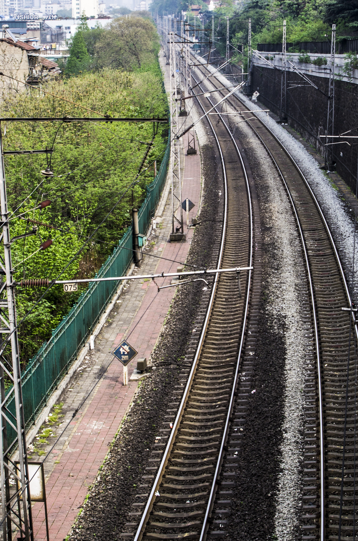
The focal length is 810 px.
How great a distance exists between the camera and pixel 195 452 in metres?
15.8

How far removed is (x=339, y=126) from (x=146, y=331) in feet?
75.1

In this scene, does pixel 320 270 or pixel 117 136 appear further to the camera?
pixel 117 136

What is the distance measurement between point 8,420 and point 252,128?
45251mm

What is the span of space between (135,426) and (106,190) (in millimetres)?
15840

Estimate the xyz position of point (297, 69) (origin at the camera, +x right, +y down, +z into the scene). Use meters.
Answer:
(7.38, -12.51, 49.70)

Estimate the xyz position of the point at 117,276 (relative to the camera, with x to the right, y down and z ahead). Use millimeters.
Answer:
(-1987, 178, 26471)

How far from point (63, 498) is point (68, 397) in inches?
168

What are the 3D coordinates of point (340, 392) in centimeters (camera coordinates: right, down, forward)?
(352, 265, 1769)

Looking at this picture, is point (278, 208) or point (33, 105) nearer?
point (278, 208)

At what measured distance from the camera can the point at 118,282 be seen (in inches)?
984

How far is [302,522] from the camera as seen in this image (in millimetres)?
13437

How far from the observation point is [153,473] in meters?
15.2

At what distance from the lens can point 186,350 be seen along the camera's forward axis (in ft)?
67.6

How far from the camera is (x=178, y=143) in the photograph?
106 feet

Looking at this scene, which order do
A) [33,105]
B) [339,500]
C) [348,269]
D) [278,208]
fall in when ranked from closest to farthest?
[339,500], [348,269], [278,208], [33,105]

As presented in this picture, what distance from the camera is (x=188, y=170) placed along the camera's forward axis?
43.9 metres

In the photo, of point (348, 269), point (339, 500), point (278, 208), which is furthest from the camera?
point (278, 208)

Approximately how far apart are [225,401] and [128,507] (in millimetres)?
4116

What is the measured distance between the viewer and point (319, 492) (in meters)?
14.2

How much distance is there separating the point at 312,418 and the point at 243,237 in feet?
45.4

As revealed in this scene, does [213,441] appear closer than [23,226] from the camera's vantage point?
Yes

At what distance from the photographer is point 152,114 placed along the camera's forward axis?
4687 cm
